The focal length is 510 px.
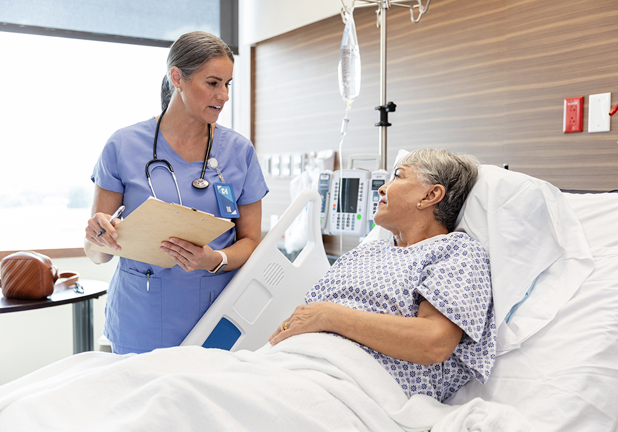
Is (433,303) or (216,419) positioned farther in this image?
(433,303)

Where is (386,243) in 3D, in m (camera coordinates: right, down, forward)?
(0.24, 0.08, 1.56)

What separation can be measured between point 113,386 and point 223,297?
53 cm

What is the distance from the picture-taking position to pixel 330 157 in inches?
117

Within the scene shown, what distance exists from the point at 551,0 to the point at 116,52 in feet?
8.50

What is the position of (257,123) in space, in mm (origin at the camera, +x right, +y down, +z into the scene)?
(-374, -678, 3695)

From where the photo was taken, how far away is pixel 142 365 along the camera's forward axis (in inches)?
42.4

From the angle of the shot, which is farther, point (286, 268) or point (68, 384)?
point (286, 268)

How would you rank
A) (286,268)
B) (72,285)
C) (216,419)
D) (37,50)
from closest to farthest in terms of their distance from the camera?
1. (216,419)
2. (286,268)
3. (72,285)
4. (37,50)

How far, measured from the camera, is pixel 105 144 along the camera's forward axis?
1.50 meters

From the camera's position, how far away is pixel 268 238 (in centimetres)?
161

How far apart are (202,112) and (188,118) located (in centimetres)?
7

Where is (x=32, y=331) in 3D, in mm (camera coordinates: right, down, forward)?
(-1596, 665, 2922)

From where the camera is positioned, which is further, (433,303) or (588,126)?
(588,126)

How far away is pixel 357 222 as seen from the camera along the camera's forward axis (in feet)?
8.07

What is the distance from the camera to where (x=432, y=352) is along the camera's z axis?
1.14m

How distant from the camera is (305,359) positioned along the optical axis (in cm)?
116

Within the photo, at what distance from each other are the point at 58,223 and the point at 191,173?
214 cm

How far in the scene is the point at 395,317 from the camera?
3.90 feet

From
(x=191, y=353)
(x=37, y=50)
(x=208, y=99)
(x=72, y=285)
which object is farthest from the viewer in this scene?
(x=37, y=50)

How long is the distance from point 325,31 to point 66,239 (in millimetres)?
2100

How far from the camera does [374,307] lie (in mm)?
1305

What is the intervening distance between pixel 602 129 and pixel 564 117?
15 cm
